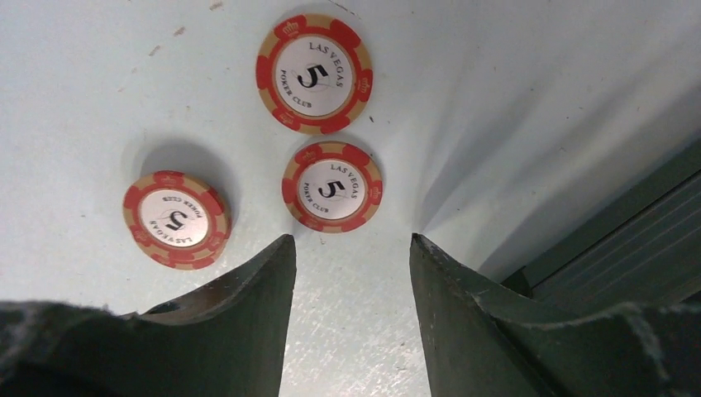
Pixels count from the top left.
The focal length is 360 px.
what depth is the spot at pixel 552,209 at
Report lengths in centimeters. About 14.9 cm.
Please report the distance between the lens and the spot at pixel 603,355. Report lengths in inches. It's about 1.5 in away.
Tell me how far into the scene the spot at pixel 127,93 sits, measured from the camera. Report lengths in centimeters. The spot at pixel 127,93 sits about 12.5 cm away.
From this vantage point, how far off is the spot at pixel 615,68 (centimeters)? The depth is 12.2 cm.
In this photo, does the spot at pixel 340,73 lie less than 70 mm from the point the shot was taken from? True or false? false
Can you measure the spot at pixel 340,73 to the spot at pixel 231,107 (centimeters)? About 4.1 cm apart.
